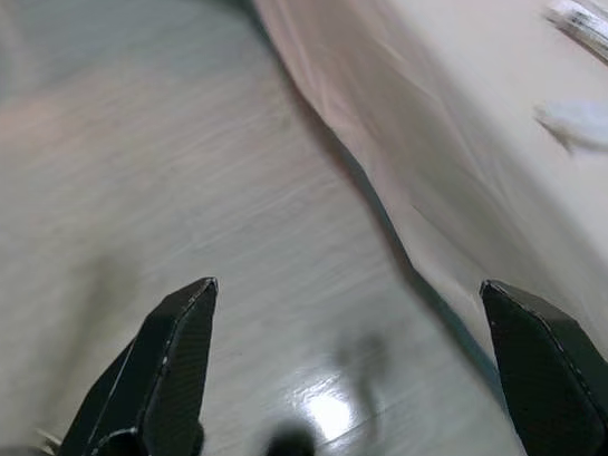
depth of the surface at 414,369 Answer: 64.4 centimetres.
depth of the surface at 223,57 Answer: 91.2 centimetres.
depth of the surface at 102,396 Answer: 7.1 centimetres.
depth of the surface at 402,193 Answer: 43.6 centimetres.
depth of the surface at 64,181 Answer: 85.1 centimetres.
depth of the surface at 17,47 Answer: 96.0 centimetres.
